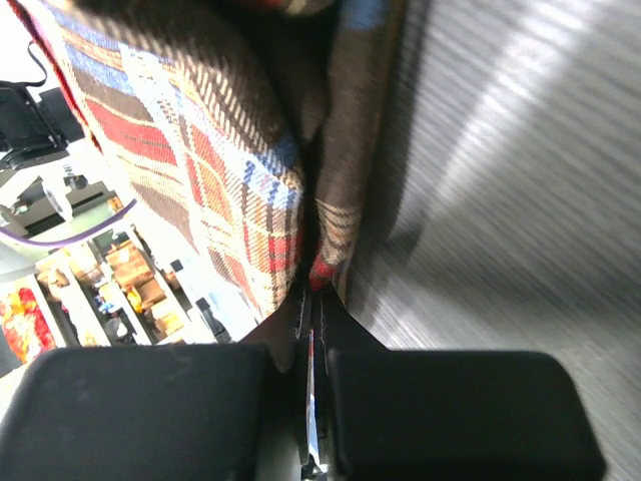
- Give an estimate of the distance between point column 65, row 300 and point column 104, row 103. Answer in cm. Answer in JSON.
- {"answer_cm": 413.6}
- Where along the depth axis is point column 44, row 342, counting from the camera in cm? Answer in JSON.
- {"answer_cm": 338.2}
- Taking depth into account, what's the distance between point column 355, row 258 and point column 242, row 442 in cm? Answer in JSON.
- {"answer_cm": 12.1}
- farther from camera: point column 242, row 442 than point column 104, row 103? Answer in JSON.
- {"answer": false}
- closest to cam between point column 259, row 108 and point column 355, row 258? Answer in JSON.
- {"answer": "point column 259, row 108"}
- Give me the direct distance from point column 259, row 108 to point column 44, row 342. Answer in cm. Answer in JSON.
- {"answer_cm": 418.9}
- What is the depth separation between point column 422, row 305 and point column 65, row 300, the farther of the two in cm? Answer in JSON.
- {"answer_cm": 342.1}
